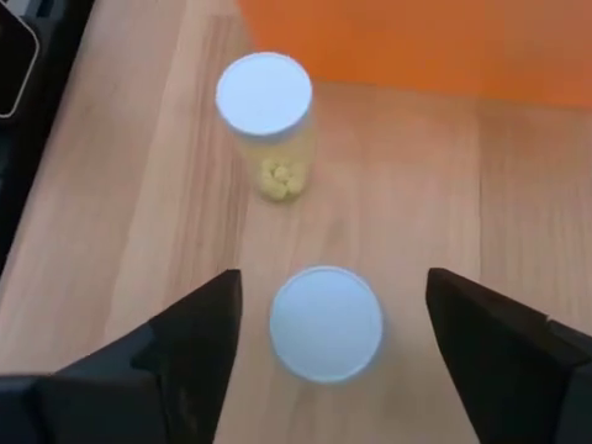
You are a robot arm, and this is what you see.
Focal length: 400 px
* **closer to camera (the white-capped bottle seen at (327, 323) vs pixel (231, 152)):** the white-capped bottle seen at (327, 323)
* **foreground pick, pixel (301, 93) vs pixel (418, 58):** pixel (301, 93)
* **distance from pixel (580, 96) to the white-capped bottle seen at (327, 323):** 15.0 centimeters
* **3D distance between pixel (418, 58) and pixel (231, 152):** 8.4 centimeters
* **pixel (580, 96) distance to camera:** 15.9 centimeters
